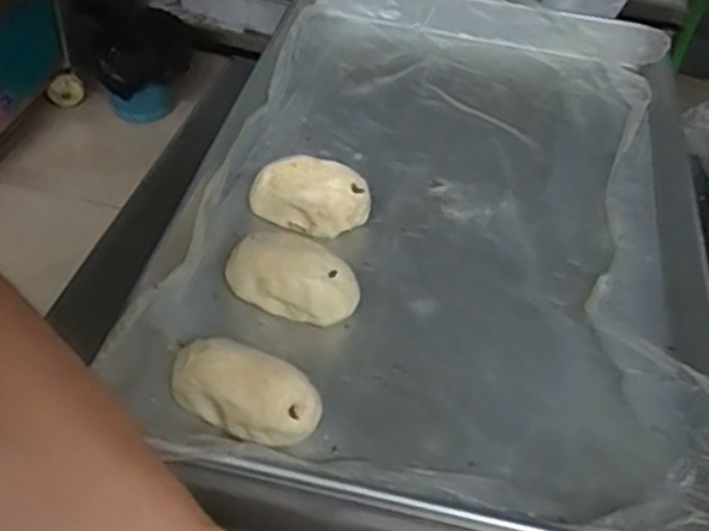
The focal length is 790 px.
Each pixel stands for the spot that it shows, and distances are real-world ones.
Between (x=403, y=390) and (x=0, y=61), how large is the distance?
1.650 m

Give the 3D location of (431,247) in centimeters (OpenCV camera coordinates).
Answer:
(6.5, -1.6, 66.8)

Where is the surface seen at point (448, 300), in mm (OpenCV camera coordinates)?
(73, 26, 624)

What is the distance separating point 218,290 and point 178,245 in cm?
5.4

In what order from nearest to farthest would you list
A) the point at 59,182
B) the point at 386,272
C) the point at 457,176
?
1. the point at 386,272
2. the point at 457,176
3. the point at 59,182

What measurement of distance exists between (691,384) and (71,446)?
38.0 centimetres

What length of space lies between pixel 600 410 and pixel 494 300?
11.4 cm

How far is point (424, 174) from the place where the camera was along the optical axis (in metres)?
0.724

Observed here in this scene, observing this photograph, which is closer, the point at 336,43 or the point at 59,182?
the point at 336,43

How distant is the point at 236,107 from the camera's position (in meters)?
0.703

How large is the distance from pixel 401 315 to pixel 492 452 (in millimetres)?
127

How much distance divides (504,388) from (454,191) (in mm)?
208

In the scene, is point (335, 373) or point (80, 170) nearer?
point (335, 373)

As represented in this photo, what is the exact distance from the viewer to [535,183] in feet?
2.392

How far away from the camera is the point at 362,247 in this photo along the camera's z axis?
2.173 ft

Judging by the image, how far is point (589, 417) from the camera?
0.558m

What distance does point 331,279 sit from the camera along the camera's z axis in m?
0.582

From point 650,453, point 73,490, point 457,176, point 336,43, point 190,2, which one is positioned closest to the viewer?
point 73,490

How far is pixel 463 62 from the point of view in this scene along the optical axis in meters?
0.863

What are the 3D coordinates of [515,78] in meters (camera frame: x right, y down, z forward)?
(0.178, -0.206, 0.858)

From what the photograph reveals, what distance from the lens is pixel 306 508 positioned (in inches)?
20.32

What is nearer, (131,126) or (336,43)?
(336,43)

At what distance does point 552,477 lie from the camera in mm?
526
